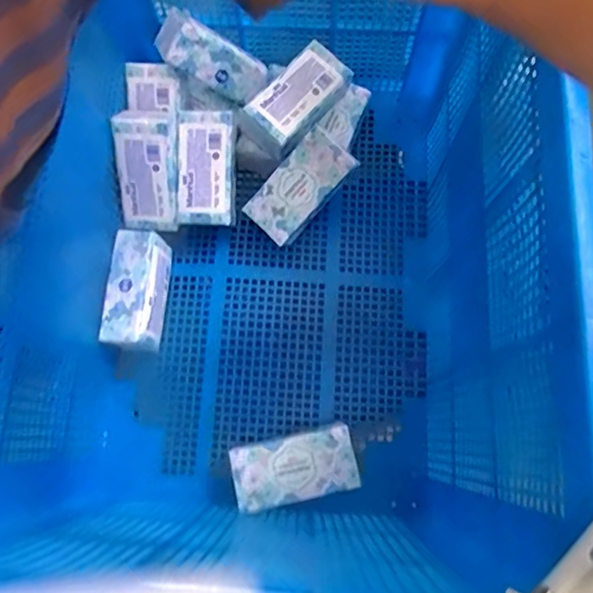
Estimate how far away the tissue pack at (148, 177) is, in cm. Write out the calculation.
Opposite edges: (143, 111), (145, 228)
Real size: about 18.4 cm
Size in the image = sqrt((145 - 143)^2 + (228 - 111)^2) = 117 px
Focal length: about 550 px
Distance from the camera = focal length * real size / size in the image = 550 * 18.4 / 117 = 86.5 cm
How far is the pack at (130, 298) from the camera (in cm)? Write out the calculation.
Opposite edges: (145, 231), (128, 348)
Real size: about 18.8 cm
Size in the image = sqrt((145 - 128)^2 + (348 - 231)^2) = 118 px
Distance from the camera = focal length * real size / size in the image = 550 * 18.8 / 118 = 87.6 cm
